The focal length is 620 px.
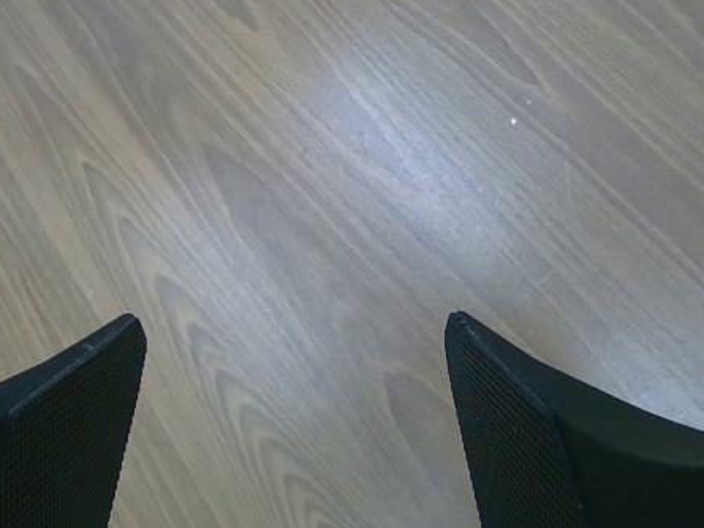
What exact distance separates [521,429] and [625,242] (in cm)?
19.6

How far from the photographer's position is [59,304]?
1.160 ft

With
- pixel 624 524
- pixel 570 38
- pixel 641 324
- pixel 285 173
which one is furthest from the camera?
pixel 285 173

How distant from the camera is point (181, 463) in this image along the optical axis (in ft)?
1.032

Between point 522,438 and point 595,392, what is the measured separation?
0.013 metres

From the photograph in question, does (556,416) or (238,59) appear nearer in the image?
(556,416)

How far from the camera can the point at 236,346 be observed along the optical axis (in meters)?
0.315

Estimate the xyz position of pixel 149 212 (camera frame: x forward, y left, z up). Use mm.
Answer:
(345, 115, 29)

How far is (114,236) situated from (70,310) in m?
0.051

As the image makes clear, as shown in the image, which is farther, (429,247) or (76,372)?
(429,247)

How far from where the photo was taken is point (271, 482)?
0.980 ft

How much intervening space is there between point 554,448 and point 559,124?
0.750ft

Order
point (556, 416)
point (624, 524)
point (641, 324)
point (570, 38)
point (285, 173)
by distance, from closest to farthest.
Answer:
point (624, 524) → point (556, 416) → point (641, 324) → point (570, 38) → point (285, 173)

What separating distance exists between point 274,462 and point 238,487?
2.3 centimetres

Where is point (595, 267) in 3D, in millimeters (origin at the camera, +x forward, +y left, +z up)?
(271, -104, -2)

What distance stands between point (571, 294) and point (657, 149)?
72 millimetres

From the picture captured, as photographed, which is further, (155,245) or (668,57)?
(155,245)

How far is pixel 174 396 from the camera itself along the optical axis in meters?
0.321

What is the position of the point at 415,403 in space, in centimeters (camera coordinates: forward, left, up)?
(28.4, -2.8, -6.3)

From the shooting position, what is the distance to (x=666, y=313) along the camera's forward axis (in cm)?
26.0

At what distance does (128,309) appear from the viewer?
339mm

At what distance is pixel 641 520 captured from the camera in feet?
0.205

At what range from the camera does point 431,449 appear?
0.279m
